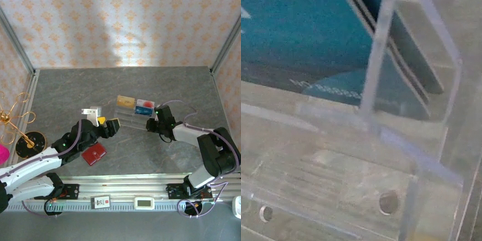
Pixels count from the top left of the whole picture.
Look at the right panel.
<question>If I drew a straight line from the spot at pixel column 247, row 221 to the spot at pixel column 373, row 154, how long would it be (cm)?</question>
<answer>6.5 cm</answer>
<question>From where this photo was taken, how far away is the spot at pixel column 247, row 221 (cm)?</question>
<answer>15.6 cm</answer>
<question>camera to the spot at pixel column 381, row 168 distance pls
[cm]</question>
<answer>12.6 cm</answer>
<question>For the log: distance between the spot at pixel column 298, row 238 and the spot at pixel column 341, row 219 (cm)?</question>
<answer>2.1 cm</answer>
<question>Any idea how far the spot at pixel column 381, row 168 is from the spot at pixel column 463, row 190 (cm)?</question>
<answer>3.1 cm</answer>
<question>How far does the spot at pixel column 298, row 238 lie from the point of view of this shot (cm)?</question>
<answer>14.1 cm</answer>
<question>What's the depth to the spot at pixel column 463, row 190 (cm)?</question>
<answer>10.8 cm</answer>
